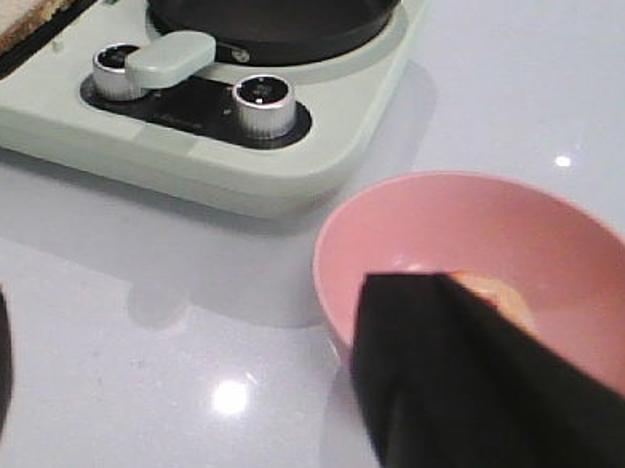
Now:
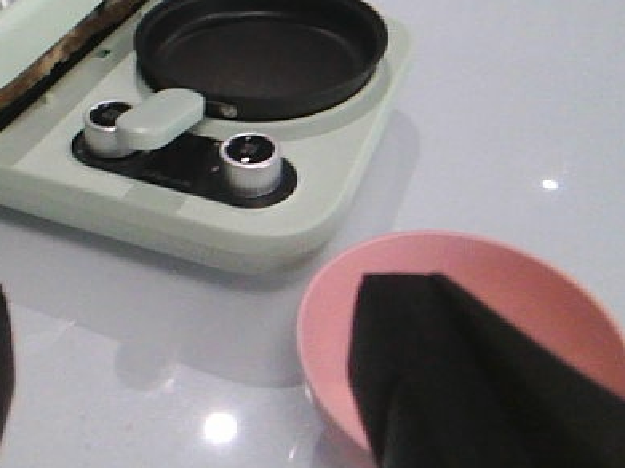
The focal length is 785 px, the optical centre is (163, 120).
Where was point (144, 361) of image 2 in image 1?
[155, 302]
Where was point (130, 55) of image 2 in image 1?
[140, 1]
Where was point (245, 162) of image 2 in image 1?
[258, 102]
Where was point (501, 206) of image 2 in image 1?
[517, 155]
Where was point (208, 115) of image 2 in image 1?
[220, 60]
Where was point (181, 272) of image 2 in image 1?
[192, 217]
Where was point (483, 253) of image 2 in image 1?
[502, 193]
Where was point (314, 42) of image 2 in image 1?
out of view
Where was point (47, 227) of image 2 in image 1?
[56, 173]
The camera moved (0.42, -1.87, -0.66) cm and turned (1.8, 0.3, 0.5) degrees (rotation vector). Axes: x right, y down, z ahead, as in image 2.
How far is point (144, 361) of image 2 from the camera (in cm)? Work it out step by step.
Same point in image 1: (155, 302)
Lens distortion: small
Without the rotation = (155, 302) rotated by (-1.8, -0.3, -0.5) degrees = (153, 328)
Disparity in y = 328 - 361 = -33 px
Pixels from centre = 328 - 120 = 208 px
Depth = (focal length × move down - pixels from centre × move ahead) / disparity = (785 × (-1.87) - 208 × (-0.66)) / (-33) = (-1467.95 - (-137.28)) / (-33) = -1330.67 / (-33) = 40.3 cm
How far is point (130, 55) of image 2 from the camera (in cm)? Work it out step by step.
Same point in image 1: (140, 1)
Lens distortion: small
Without the rotation = (140, 1) rotated by (-1.8, -0.3, -0.5) degrees = (135, 26)
Disparity in y = 26 - 55 = -29 px
Pixels from centre = 26 - 120 = -94 px
Depth = (focal length × move down - pixels from centre × move ahead) / disparity = (785 × (-1.87) - (-94) × (-0.66)) / (-29) = (-1467.95 - 62.04) / (-29) = -1529.99 / (-29) = 52.8 cm
